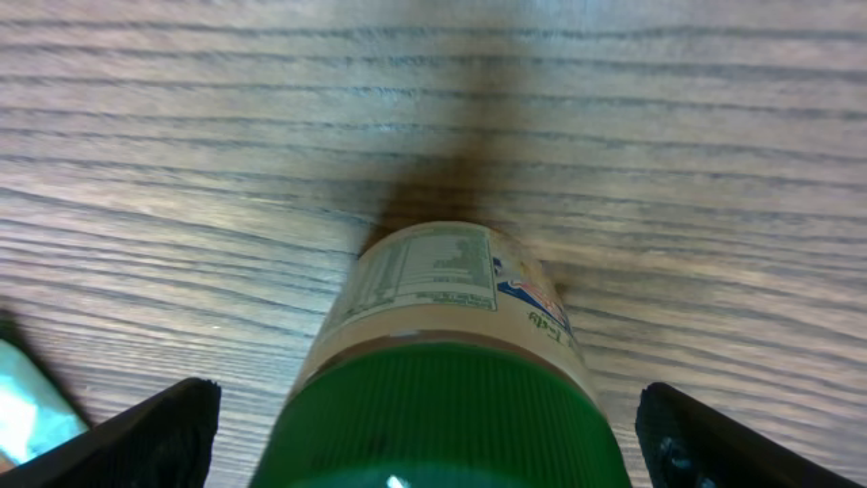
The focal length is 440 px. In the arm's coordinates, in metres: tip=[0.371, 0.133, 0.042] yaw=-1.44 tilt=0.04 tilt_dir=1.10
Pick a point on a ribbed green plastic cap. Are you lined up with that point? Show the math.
Ribbed green plastic cap: at (453, 415)
Where the gripper would land: (435, 295)
Offset right in the picture ≈ 0.004 m
Offset up in the picture ≈ 0.023 m (measured in the arm's xy plane; from this camera angle, the point appears below the landing spot)
Picture right, in the arm's axes = (cos(yaw), sin(yaw)) = (cos(-1.44), sin(-1.44)) = (0.130, -0.991)
Picture up, in the arm's axes = (-sin(yaw), cos(yaw)) = (0.991, 0.130)
Move = offset right × picture right + offset up × picture up = 0.004 × (0.130, -0.991) + 0.023 × (0.991, 0.130) = (0.023, -0.001) m
Target = tip + move = (0.371, 0.133) + (0.023, -0.001) = (0.394, 0.132) m
Length of the move = √(0.023² + (-0.001)²) = 0.023 m
Lined up (within 0.02 m)? 0.023 ≥ 0.02, so no
